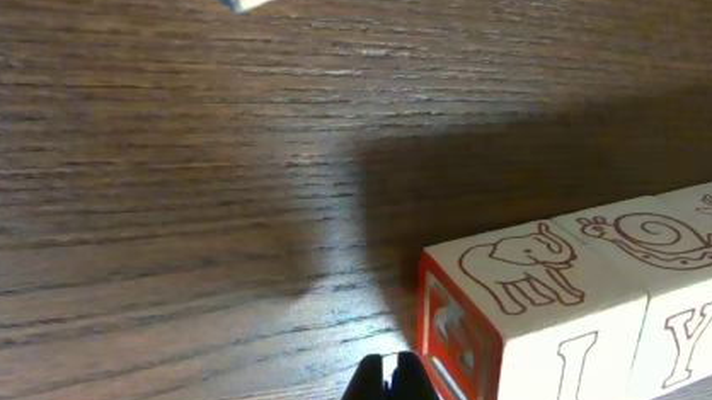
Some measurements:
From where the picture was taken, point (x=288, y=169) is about 9 centimetres away.
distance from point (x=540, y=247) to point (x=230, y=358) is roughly 6 centimetres
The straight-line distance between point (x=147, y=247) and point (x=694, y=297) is 10 centimetres.
